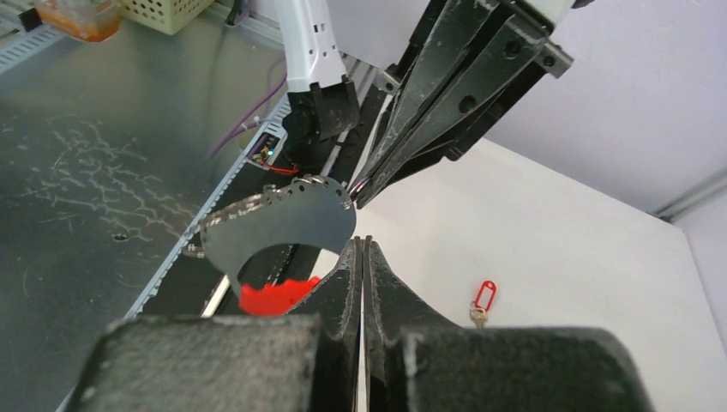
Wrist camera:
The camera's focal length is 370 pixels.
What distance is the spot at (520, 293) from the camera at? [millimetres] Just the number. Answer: 565
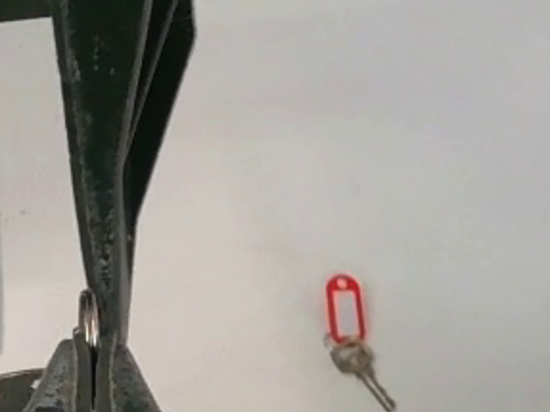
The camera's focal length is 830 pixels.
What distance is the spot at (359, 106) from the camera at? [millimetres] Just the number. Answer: 696
